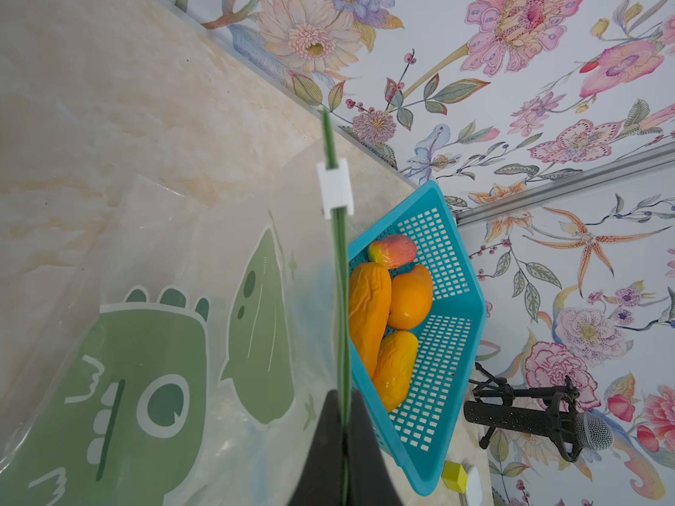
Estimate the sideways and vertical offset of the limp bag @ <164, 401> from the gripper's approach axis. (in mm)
left 152, down 129

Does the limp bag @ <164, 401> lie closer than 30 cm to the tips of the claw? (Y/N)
Y

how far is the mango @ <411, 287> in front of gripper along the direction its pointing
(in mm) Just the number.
315

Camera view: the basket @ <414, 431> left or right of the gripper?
right

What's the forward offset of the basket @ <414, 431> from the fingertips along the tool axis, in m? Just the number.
0.171

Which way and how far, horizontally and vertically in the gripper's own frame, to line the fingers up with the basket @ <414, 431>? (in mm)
right 93, down 288

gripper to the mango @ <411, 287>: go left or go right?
right

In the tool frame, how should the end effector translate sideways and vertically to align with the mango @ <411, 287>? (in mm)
right 108, down 171

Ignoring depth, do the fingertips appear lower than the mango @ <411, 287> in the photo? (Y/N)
Y

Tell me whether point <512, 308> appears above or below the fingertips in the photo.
above

